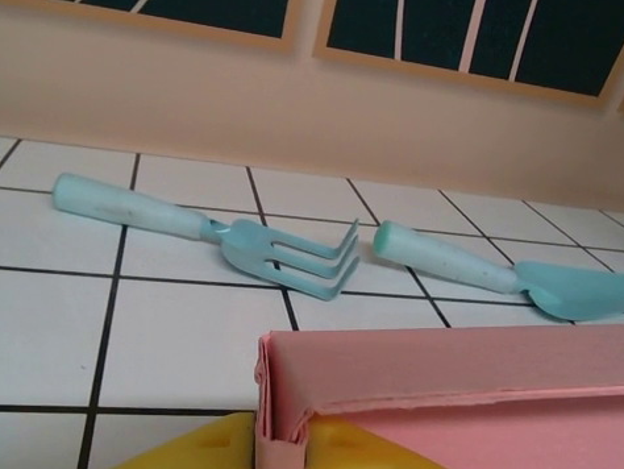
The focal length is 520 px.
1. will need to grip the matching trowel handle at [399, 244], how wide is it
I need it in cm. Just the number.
2.3
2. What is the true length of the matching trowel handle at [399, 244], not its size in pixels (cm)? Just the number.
11.1
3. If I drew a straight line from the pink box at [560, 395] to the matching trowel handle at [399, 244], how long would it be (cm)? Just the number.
27.4
